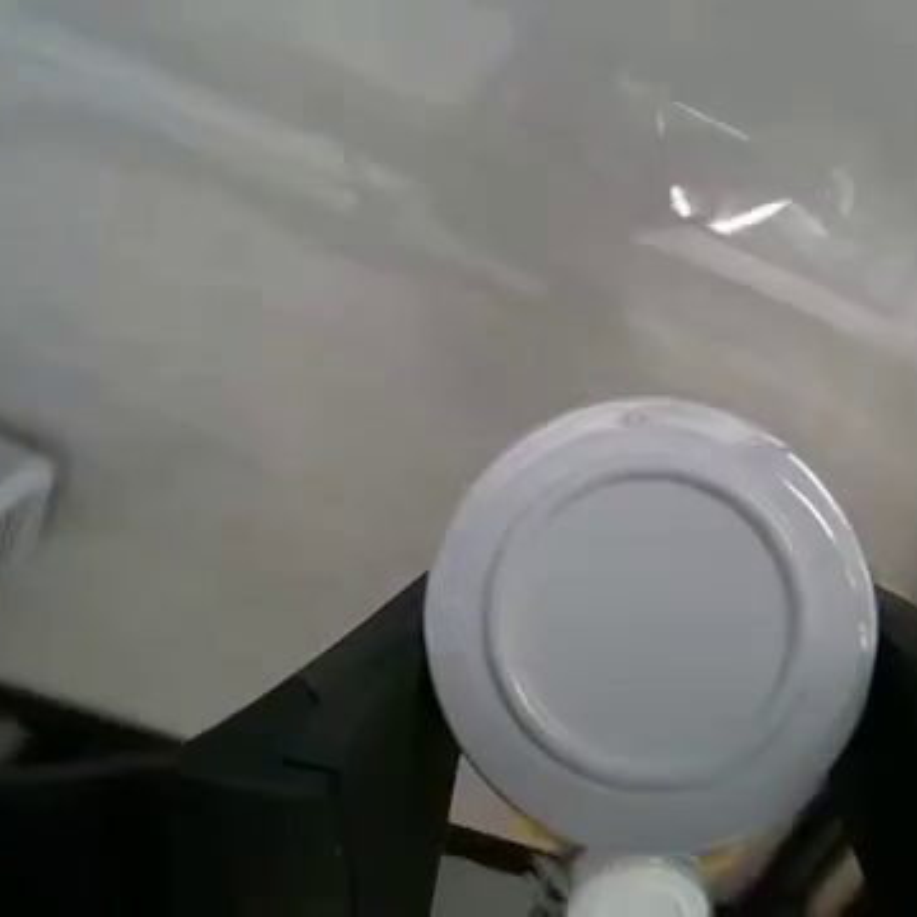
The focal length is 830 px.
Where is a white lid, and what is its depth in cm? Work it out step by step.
Position in the image: (653, 612)
Endpoints: (426, 625), (874, 625)
Span in the image = 874 − 426 = 448 px
Physical span ≈ 4.5 cm
Depth = focal length × physical span / span in the image = 830 × 4.5 / 448 = 8.3 cm
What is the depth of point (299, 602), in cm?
34.4
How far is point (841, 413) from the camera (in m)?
0.308
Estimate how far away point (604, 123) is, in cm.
26.6
